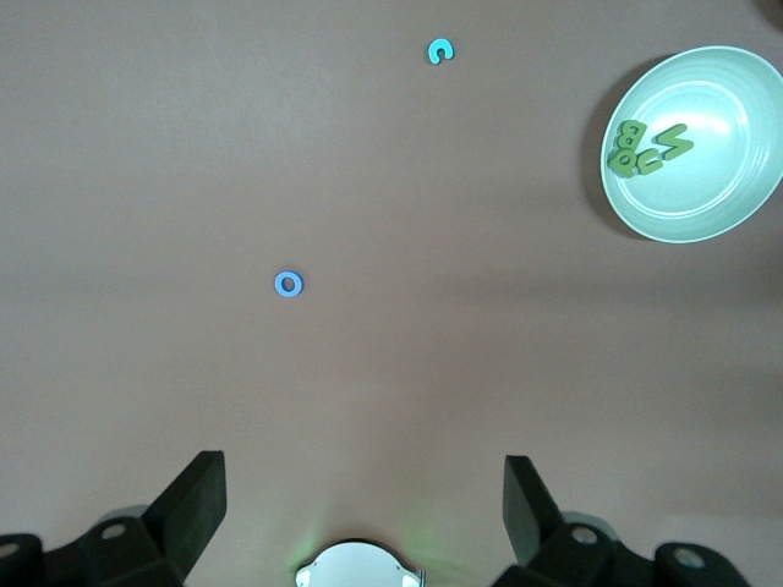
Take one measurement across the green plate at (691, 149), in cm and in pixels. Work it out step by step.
True span ≈ 19.7 cm
Edge pixels: (691, 50), (691, 241)
Span in the image = 241 − 50 = 191 px
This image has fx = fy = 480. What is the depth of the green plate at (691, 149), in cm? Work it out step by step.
Distance = focal length × true span / span in the image = 480 × 19.7 / 191 = 49.5 cm
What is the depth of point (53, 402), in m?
0.65
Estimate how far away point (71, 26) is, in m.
0.50
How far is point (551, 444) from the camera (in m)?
0.64
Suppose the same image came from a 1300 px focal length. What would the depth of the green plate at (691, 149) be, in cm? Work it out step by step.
Distance = focal length × true span / span in the image = 1300 × 19.7 / 191 = 134.1 cm
